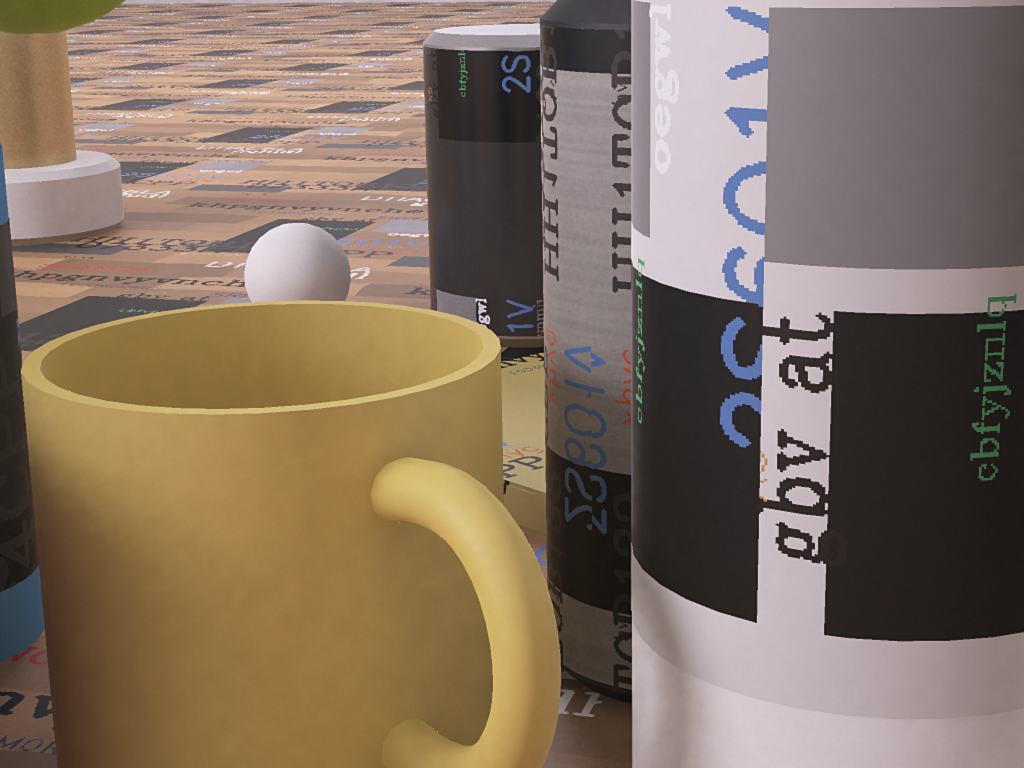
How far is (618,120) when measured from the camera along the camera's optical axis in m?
0.309

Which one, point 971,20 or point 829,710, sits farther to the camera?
point 829,710

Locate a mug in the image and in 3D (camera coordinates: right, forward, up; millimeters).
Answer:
(285, 543), at (-34, 265, -24)

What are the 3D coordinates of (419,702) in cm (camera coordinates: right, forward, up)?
(-1.5, 28.2, -5.1)

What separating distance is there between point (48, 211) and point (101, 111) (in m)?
0.647

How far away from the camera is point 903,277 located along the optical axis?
0.227 meters

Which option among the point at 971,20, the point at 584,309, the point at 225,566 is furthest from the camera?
the point at 584,309

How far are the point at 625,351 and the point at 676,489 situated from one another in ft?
0.225

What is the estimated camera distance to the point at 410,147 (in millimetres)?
1192

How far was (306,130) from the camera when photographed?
1.302 m

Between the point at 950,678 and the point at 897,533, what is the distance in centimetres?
2.3

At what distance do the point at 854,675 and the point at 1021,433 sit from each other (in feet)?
0.132

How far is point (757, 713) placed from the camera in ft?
0.819

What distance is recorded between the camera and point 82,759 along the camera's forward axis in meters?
0.288

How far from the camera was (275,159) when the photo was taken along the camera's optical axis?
114.4cm

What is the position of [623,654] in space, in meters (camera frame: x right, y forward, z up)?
(0.021, 0.334, -0.052)

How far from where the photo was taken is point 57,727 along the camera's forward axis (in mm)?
297

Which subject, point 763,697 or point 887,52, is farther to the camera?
point 763,697
